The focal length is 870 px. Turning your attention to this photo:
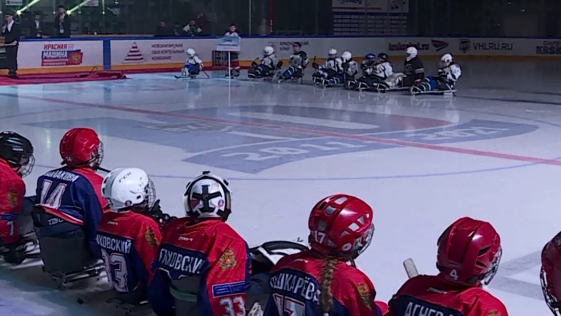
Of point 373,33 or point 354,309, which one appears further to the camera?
point 373,33

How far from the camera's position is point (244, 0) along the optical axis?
3018cm

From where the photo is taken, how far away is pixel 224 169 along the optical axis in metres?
9.80

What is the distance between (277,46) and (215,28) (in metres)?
2.44

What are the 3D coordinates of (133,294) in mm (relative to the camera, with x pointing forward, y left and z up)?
(4784, 810, -748)

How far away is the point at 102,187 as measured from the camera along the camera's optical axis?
4.98 metres

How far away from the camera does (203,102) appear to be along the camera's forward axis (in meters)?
17.3

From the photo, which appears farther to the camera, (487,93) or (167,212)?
(487,93)

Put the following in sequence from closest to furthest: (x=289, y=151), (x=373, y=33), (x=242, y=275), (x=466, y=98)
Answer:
(x=242, y=275)
(x=289, y=151)
(x=466, y=98)
(x=373, y=33)

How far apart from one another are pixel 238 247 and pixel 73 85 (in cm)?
1829

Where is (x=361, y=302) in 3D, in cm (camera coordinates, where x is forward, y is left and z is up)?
(353, -33, -58)

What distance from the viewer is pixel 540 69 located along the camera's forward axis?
28.3 meters

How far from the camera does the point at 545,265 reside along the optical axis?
2.49 m

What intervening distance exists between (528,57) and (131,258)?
30295mm

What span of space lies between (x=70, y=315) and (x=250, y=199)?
3.30m

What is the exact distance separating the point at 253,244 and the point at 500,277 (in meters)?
1.84

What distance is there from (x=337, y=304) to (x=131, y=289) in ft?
5.37

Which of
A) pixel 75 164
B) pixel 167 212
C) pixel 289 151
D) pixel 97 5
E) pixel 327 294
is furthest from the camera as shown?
pixel 97 5

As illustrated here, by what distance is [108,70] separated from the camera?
25.1 m

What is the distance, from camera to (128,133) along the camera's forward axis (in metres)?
12.7

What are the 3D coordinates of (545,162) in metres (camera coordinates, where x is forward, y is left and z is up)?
(10.66, -3.21, -0.06)

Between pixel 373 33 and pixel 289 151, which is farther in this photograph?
pixel 373 33

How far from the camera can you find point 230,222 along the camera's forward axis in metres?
7.38
